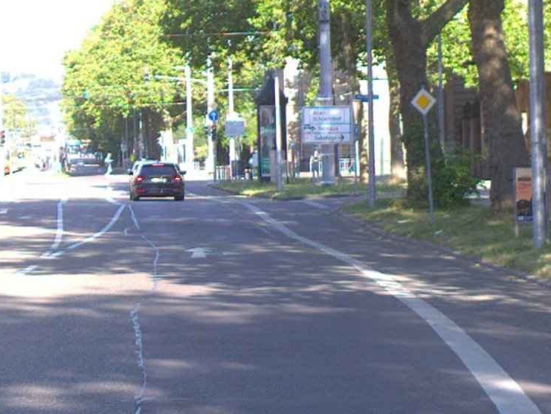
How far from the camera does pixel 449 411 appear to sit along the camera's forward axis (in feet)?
53.9

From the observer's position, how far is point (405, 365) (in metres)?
19.9

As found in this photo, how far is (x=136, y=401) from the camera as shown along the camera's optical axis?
55.3 ft

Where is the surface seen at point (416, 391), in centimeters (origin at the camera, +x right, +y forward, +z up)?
(97, 1771, -127)

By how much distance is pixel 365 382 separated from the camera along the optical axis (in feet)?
60.6

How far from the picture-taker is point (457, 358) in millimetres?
20790

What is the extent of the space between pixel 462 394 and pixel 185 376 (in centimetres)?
231

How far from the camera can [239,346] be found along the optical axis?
21.9 meters

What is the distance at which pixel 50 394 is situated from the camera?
17473 mm

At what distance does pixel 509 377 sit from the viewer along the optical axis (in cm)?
1912

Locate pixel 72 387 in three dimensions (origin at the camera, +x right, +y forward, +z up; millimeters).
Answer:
(-1425, 17851, -1255)

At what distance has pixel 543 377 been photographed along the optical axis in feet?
62.9

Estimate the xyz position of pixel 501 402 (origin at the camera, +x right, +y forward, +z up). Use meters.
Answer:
(1.50, 16.96, -1.28)
